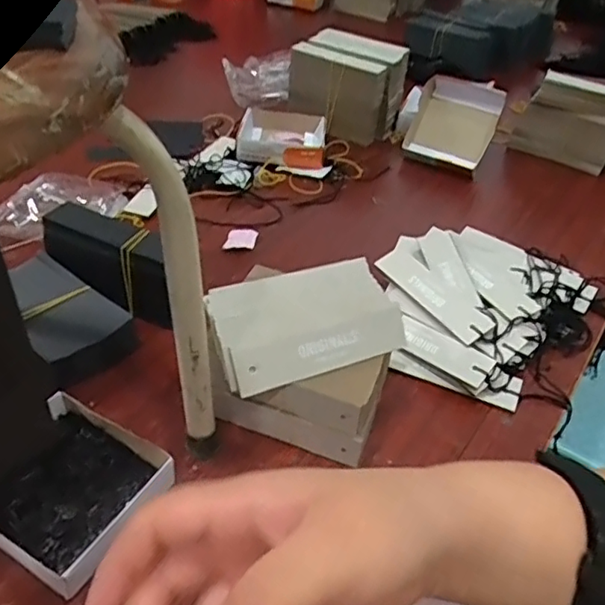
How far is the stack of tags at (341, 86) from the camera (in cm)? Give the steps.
Edge pixels: (289, 72), (401, 100)
True span ≈ 15.8 cm
Apparent span = √((401 − 289)² + (100 − 72)²) = 115 px
Focal length ≈ 600 px
Distance = focal length × true span ÷ apparent span = 600 × 15.8 ÷ 115 = 82.4 cm
